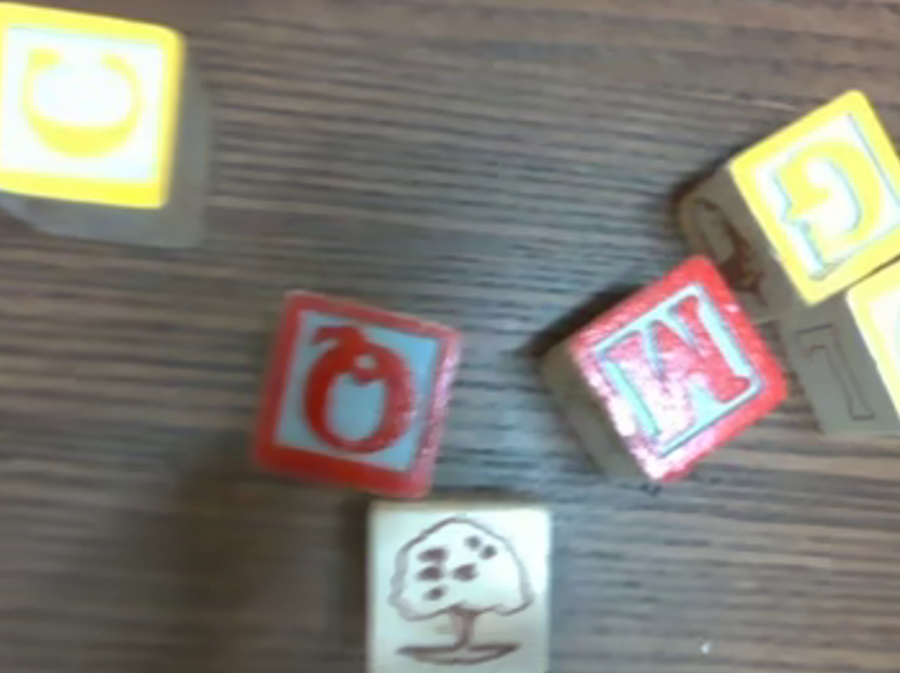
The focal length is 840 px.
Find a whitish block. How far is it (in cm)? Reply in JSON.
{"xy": [460, 553], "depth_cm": 14.2}
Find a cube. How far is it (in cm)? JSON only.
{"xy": [666, 375], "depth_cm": 14.6}
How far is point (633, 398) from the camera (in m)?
0.14
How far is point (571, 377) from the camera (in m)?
0.15
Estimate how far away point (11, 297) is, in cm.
16.0
